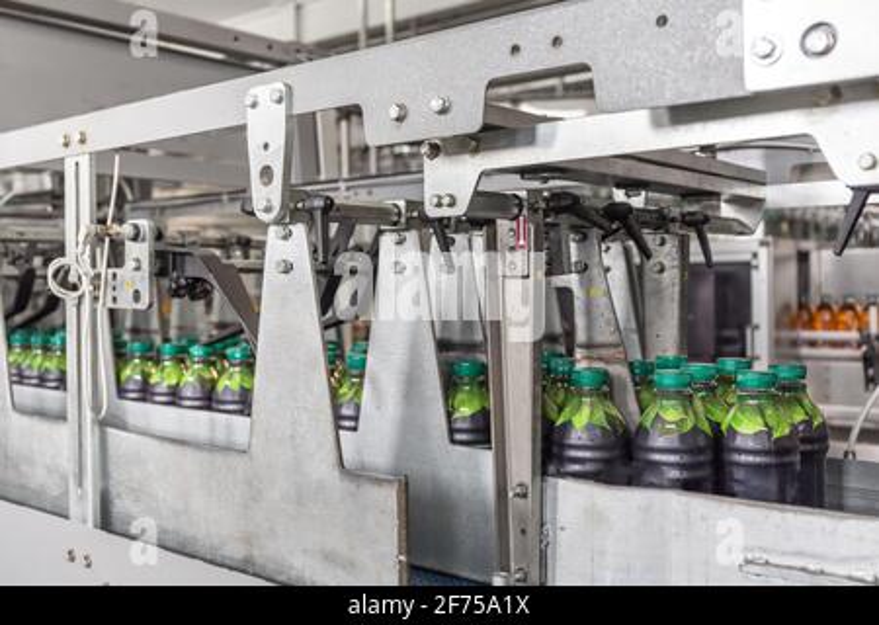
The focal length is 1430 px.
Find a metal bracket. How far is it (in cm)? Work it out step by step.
Pixel: (270, 149)
Opposite edges: (270, 84), (270, 223)
Size in the image = 223 − 84 = 139 px
Real size ≈ 16.0 cm
Distance from the camera = focal length × real size ÷ size in the image = 1430 × 16.0 ÷ 139 = 164.6 cm
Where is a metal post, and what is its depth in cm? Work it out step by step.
Pixel: (81, 350)
Opposite edges: (77, 159), (88, 526)
Size in the image = √((88 − 77)² + (526 − 159)²) = 367 px
Real size ≈ 51.1 cm
Distance from the camera = focal length × real size ÷ size in the image = 1430 × 51.1 ÷ 367 = 199.1 cm
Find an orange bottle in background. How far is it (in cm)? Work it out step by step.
Pixel: (848, 319)
Opposite edges: (846, 346), (850, 295)
Size in the image = √((850 − 846)² + (346 − 295)²) = 51 px
Real size ≈ 13.8 cm
Distance from the camera = focal length × real size ÷ size in the image = 1430 × 13.8 ÷ 51 = 386.9 cm
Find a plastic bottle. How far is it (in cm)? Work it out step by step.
Pixel: (805, 432)
Opposite edges: (790, 364), (819, 506)
Size in the image = √((819 − 790)² + (506 − 364)²) = 145 px
Real size ≈ 17.6 cm
Distance from the camera = focal length × real size ÷ size in the image = 1430 × 17.6 ÷ 145 = 173.6 cm
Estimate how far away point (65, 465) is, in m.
2.064
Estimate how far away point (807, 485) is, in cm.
172.8
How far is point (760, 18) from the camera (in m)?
1.319
